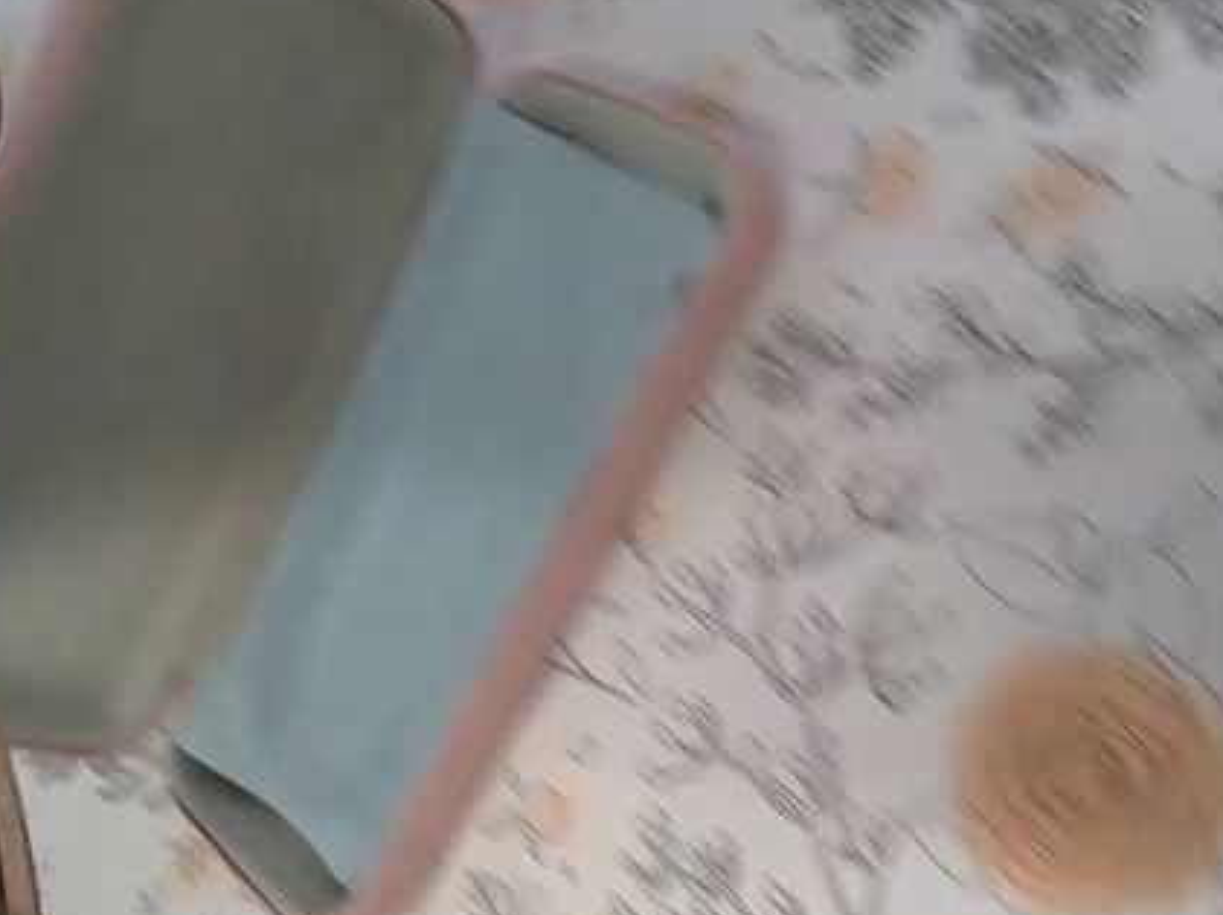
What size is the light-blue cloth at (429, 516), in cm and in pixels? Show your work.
True span ≈ 14.9 cm
Edge pixels: (286, 817), (602, 157)
Apparent span = √((602 - 286)² + (817 - 157)²) = 732 px
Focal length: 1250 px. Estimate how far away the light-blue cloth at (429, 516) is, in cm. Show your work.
Depth = focal length × true span / apparent span = 1250 × 14.9 / 732 = 25.4 cm
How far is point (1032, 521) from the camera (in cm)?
19.0
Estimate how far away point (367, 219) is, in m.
0.243
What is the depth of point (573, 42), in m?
0.252
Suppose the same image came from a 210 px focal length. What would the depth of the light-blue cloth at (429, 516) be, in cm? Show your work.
Depth = focal length × true span / apparent span = 210 × 14.9 / 732 = 4.3 cm
